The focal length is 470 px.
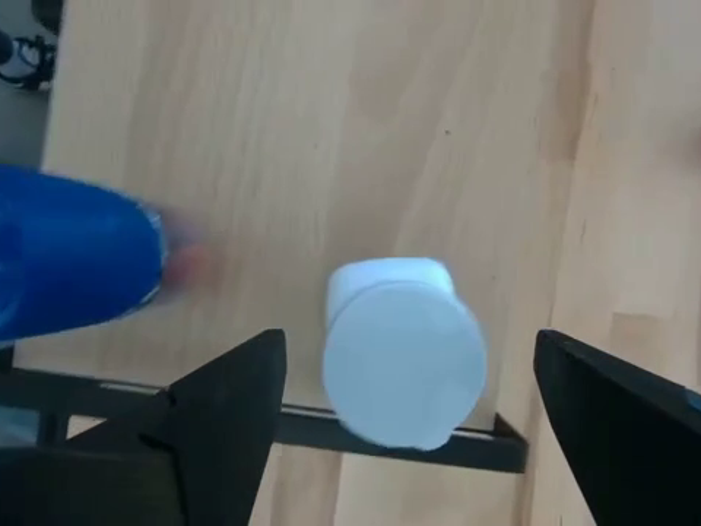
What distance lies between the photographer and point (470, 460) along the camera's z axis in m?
0.159

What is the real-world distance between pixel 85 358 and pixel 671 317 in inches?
14.91

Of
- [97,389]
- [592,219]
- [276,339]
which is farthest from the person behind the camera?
[592,219]

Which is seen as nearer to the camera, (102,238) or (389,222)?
(102,238)

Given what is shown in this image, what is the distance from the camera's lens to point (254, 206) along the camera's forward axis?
0.190 meters

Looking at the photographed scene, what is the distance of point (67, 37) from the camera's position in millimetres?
191

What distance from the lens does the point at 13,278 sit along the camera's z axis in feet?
0.325

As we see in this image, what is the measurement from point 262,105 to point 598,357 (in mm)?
155

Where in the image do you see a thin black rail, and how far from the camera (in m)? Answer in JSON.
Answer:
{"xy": [307, 428], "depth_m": 0.160}

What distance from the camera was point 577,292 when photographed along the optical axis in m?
0.341

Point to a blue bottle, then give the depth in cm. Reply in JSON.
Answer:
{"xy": [34, 271], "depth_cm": 10.1}

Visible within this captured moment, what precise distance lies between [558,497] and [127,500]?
37.7cm

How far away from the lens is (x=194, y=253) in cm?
19.0

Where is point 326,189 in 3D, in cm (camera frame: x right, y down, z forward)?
(-0.9, -3.0, 19.1)

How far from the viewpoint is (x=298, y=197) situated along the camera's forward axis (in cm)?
19.0

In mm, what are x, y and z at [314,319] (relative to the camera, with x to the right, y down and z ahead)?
(-14, 22, 190)

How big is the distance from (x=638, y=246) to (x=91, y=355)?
355 mm

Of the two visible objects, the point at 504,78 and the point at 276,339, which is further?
the point at 504,78

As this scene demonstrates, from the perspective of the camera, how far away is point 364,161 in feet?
0.625

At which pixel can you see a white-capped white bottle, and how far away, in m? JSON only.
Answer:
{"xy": [402, 363], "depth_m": 0.109}
